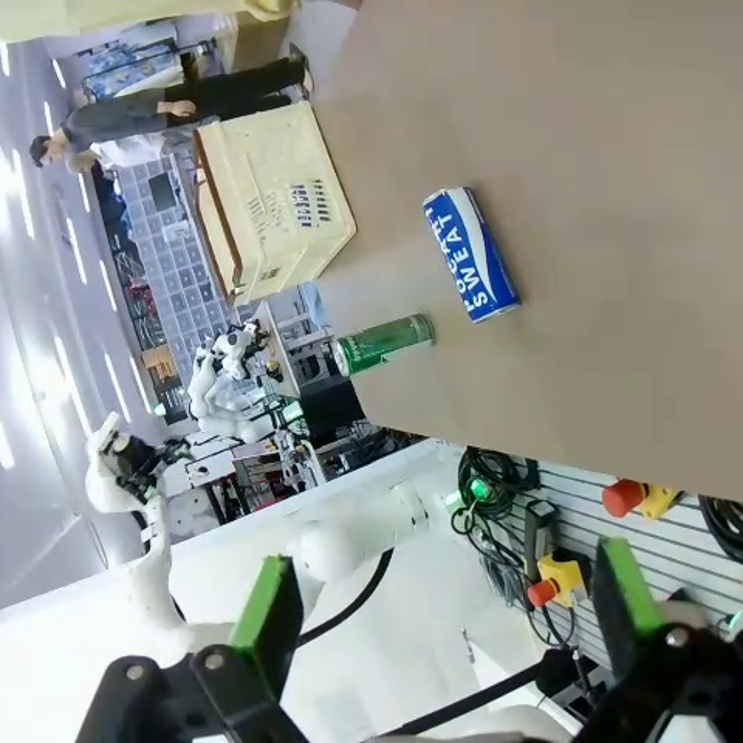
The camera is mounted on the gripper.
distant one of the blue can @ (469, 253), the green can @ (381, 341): green can
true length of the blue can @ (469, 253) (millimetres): 127
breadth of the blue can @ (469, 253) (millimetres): 48
